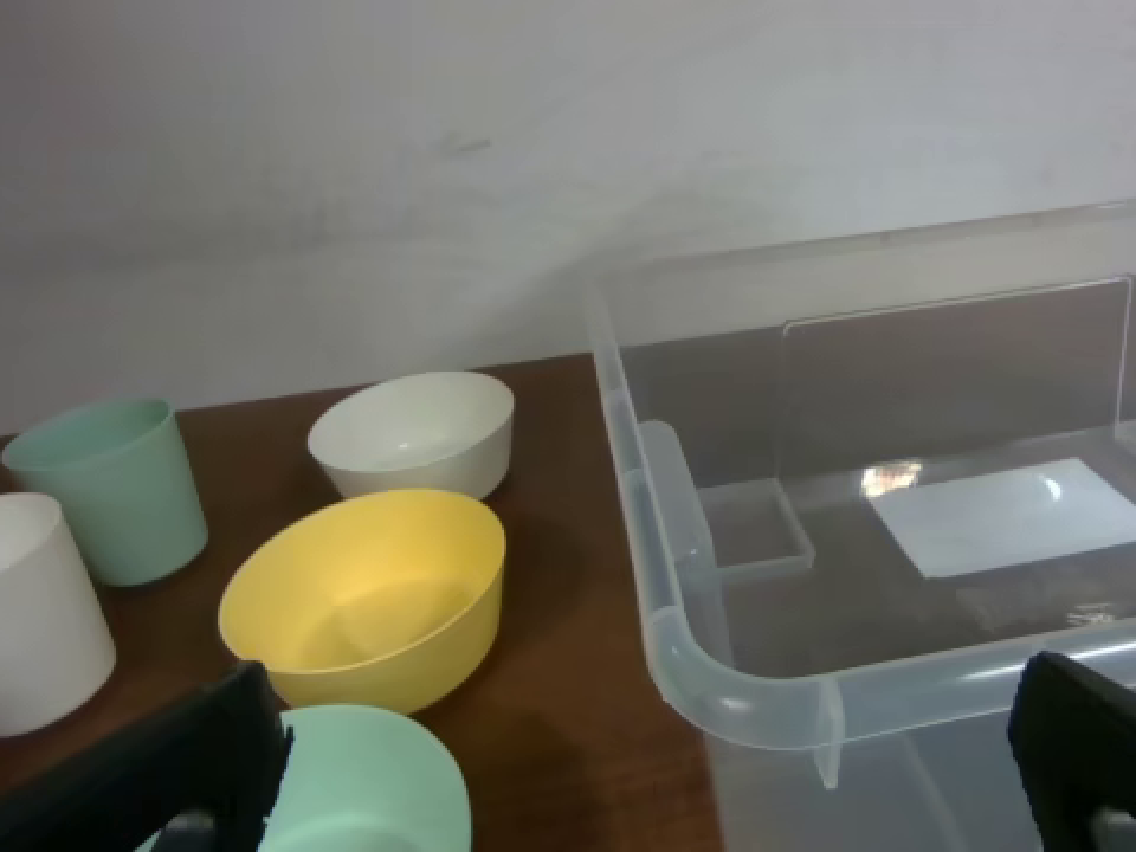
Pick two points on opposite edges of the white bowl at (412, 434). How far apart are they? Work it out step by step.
Physical size ≈ 12.1 cm
Edges: (311, 432), (510, 436)
Size in the image = √((510 − 311)² + (436 − 432)²) = 199 px
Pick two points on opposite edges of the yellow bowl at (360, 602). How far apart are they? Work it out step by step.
Physical size ≈ 11.2 cm
Edges: (221, 601), (498, 601)
Size in the image = 498 − 221 = 277 px
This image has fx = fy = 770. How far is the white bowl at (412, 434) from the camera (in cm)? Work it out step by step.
Depth = focal length × physical size ÷ size in the image = 770 × 12.1 ÷ 199 = 46.8 cm
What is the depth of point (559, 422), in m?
0.53
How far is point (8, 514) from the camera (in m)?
0.34
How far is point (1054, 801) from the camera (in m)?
0.09
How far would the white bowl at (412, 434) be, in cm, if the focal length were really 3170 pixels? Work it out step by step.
Depth = focal length × physical size ÷ size in the image = 3170 × 12.1 ÷ 199 = 192.7 cm
